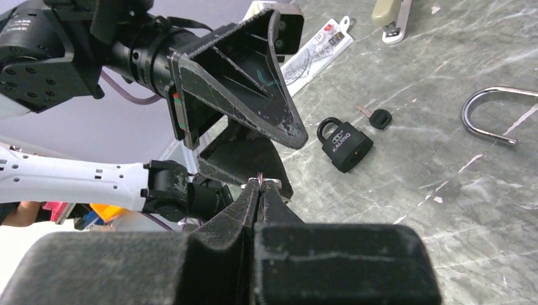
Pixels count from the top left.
Measured in 3D, the distance from the small key at (380,117) to the stapler at (396,15) is 14.1 cm.
In this image, the depth of the stapler is roughly 37.0 cm.
From the image, the width of the black KAIJING padlock is estimated at 5.1 cm.
